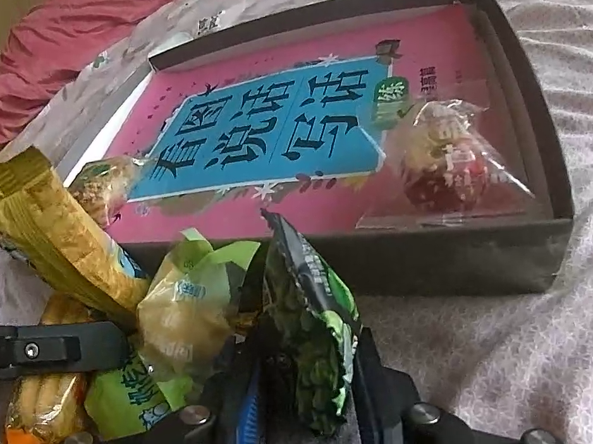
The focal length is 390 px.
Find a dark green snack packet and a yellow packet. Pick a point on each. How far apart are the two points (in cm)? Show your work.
Dark green snack packet: at (310, 307), depth: about 9.5 cm
Yellow packet: at (18, 204), depth: about 8.6 cm
Difference across the image: about 8.5 cm
Depth difference = 9.5 - 8.6 = 0.9 cm
Distance = sqrt(difference across the image^2 + depth difference^2) = sqrt(8.5^2 + 0.9^2) = 8.5 cm
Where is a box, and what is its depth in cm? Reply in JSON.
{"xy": [278, 113], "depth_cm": 22.3}
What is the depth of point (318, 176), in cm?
17.8
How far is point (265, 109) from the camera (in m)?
0.232
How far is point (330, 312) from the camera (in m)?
0.096
